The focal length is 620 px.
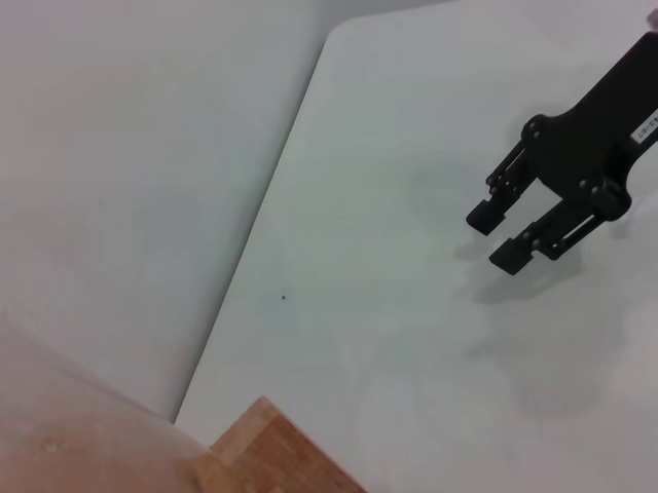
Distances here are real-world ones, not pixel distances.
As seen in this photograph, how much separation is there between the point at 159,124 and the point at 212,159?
0.202 ft

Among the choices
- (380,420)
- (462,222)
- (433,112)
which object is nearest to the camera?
(380,420)

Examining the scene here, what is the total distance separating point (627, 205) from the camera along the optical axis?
0.985 ft

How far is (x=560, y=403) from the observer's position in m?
0.36

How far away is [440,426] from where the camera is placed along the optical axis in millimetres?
380

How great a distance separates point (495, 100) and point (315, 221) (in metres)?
0.18

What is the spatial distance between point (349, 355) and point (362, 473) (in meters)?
0.08

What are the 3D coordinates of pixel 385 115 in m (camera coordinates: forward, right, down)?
(0.555, 0.056, -0.119)

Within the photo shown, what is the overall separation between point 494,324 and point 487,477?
0.10 metres

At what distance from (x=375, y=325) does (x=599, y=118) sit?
201 mm

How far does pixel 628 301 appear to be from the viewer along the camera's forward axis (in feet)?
1.25

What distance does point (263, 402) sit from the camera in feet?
0.90

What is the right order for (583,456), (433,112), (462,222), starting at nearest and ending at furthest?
(583,456), (462,222), (433,112)

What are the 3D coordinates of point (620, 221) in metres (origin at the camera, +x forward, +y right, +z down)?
(0.411, 0.195, -0.019)

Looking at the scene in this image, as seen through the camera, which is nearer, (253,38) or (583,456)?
(583,456)

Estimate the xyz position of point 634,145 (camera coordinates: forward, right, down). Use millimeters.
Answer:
(299, 148, -50)

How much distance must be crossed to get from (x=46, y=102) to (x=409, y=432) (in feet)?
0.99

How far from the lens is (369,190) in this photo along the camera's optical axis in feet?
1.68

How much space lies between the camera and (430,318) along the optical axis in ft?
1.39

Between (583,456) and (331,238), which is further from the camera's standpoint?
(331,238)

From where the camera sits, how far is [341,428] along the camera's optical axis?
0.40 m

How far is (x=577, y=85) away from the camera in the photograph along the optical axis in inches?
19.27
